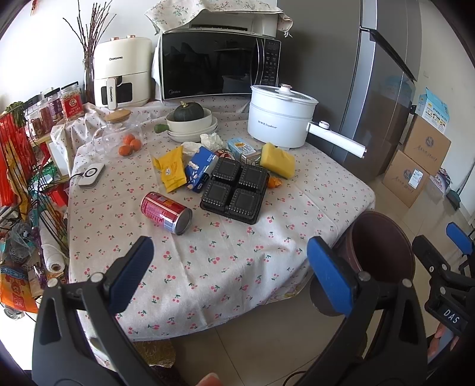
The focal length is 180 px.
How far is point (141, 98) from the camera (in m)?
0.585
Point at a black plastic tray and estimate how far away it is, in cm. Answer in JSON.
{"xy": [234, 191], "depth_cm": 34.7}
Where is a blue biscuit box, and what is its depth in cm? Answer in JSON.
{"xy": [202, 164], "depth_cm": 38.2}
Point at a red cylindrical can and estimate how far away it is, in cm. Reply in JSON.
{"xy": [164, 210], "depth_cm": 28.6}
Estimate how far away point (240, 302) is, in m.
0.262
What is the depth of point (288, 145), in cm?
56.2
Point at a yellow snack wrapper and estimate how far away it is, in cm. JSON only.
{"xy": [169, 164], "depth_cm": 42.9}
